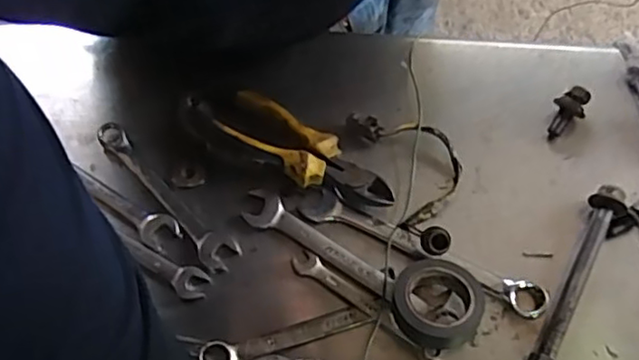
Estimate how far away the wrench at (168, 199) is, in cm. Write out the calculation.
Opposite edges: (97, 138), (228, 269)
True span across the line of sight: about 13.4 cm
Span in pixels = sqrt((228 - 97)^2 + (269 - 138)^2) = 185 px
Focal length: about 620 px
Distance from the camera = focal length * true span / span in pixels = 620 * 13.4 / 185 = 44.9 cm
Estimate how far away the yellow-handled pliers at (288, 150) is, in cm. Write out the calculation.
Opposite edges: (186, 115), (391, 191)
True span across the line of sight: about 15.8 cm
Span in pixels = sqrt((391 - 186)^2 + (191 - 115)^2) = 219 px
Distance from the camera = focal length * true span / span in pixels = 620 * 15.8 / 219 = 44.7 cm
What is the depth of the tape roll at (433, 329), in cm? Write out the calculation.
Opposite edges: (391, 305), (485, 305)
True span across the line of sight: about 6.0 cm
Span in pixels = 485 - 391 = 94 px
Distance from the camera = focal length * true span / span in pixels = 620 * 6.0 / 94 = 39.6 cm
